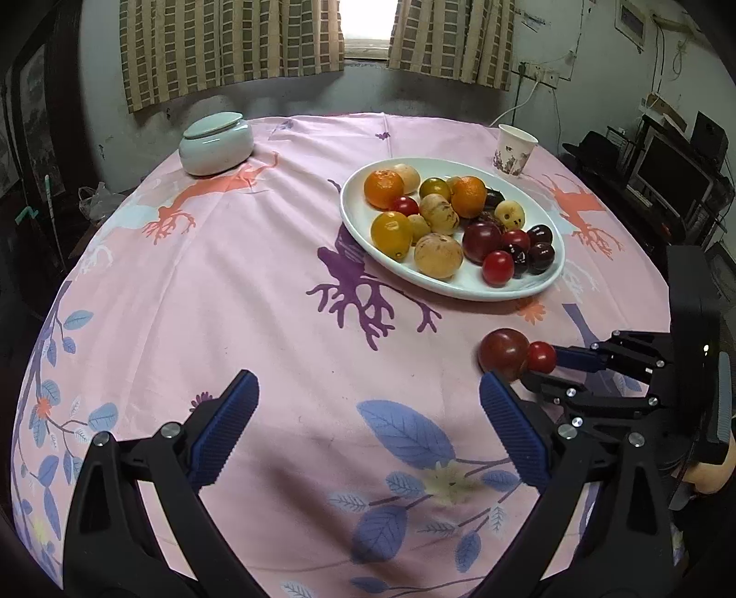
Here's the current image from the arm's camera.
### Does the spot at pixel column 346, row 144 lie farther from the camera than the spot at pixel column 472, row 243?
Yes.

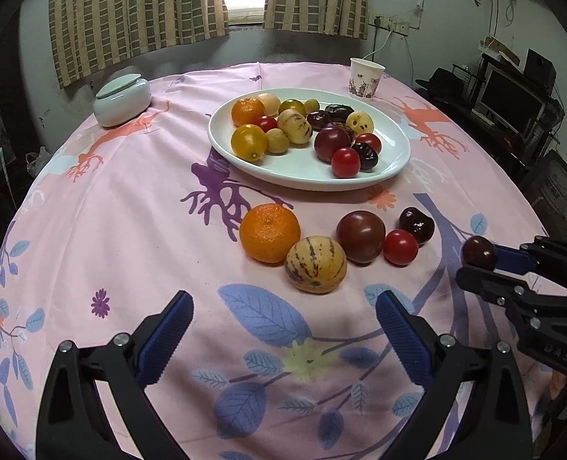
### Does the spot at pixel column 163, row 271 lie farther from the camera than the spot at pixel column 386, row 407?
Yes.

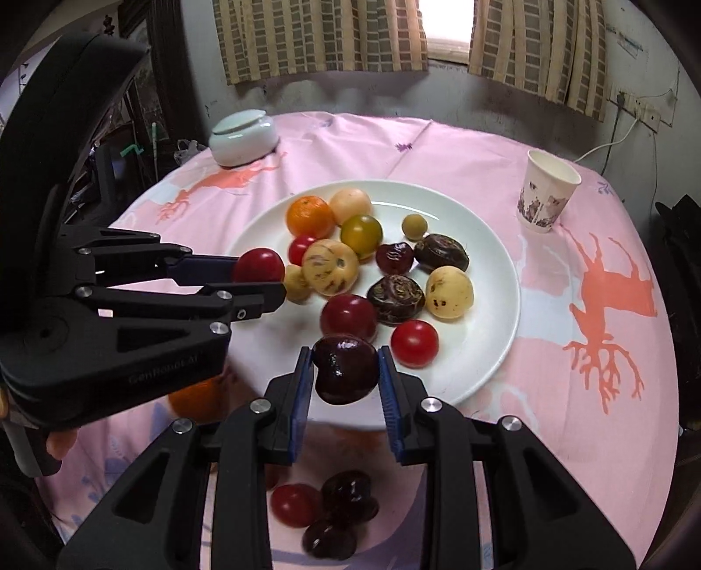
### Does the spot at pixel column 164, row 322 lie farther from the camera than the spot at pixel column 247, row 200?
No.

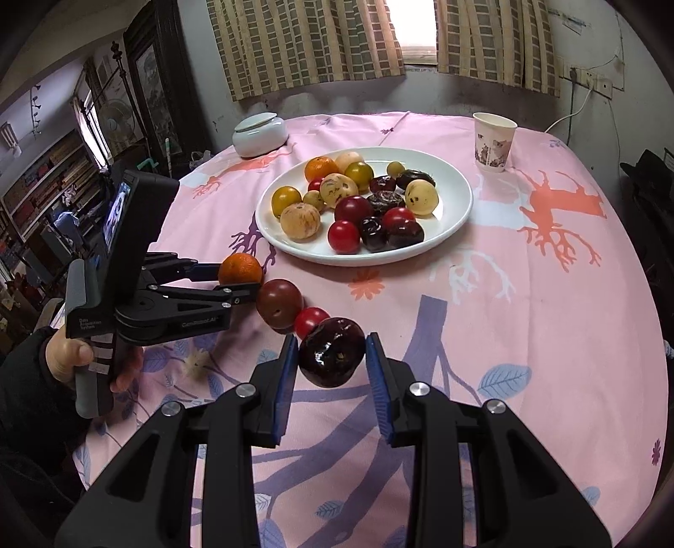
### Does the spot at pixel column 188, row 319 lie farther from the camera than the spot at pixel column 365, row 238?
No.

